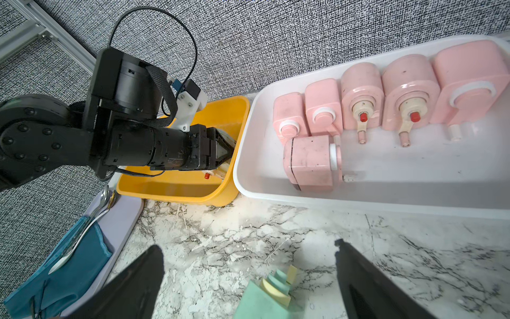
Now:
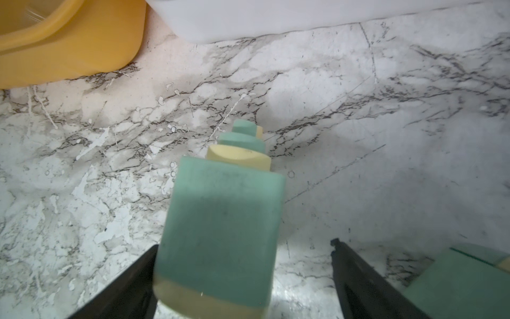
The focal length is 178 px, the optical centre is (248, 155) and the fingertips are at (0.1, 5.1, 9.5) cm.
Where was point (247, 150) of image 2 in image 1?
[278, 291]
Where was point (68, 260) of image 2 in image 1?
[171, 317]
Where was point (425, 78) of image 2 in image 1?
[411, 262]
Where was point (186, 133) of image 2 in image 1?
[251, 253]
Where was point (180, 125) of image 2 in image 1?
[249, 247]
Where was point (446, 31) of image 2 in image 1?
[425, 231]
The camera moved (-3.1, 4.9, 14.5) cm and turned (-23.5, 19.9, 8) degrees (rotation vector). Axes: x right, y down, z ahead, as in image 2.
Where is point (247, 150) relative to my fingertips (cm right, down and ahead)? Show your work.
In image 1: (278, 291)
Lens distortion: small, but non-square pixels can throw off triangulation
Depth ~ 8.7 cm
Right of the camera = (x - centre x) * depth / focal length = (247 - 248) * 8.7 / 178 = 0.0 cm
Down from the camera = (y - centre y) * depth / focal length = (150 - 155) * 8.7 / 178 = -0.2 cm
Offset = (right, down, depth) - fingertips = (0.0, -0.2, 8.7) - (0.1, 5.1, 9.5) = (-0.1, -5.3, -0.8) cm
If I closed now, would that point be between the fingertips? no
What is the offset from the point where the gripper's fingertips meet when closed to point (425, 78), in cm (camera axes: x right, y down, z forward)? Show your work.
In image 1: (411, 262)
Lens distortion: small
Corrected for the turn = (411, 262) rotated by (23.5, -19.9, -8) degrees = (317, 154)
Disparity in x = 317 - 425 = -108 px
Pixels from centre = 317 - 248 = 69 px
Depth = (focal length * move right - pixels from centre * move ahead) / disparity = (178 * (-3.1) - 69 * 14.5) / (-108) = (-551.8 - 1000.5) / (-108) = -1552.3 / (-108) = 14.4 cm
Right of the camera ~ 14.4 cm
Down from the camera ~ -5.8 cm
Offset = (right, down, depth) - fingertips = (14.4, -5.8, 14.4) - (0.1, 5.1, 9.5) = (14.3, -10.9, 4.9) cm
If I closed now, would that point be between the fingertips? no
